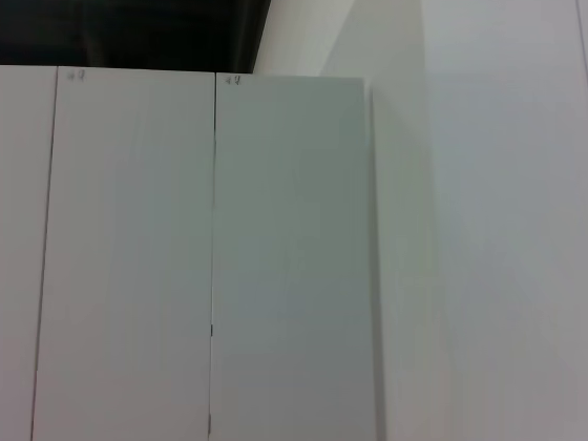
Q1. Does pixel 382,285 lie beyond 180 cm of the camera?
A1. No.

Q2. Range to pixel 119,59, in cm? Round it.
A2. 504 cm.

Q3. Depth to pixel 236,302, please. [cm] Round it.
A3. 127 cm.

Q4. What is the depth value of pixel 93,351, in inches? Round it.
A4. 50 in.

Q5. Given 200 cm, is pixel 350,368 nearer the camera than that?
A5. Yes.

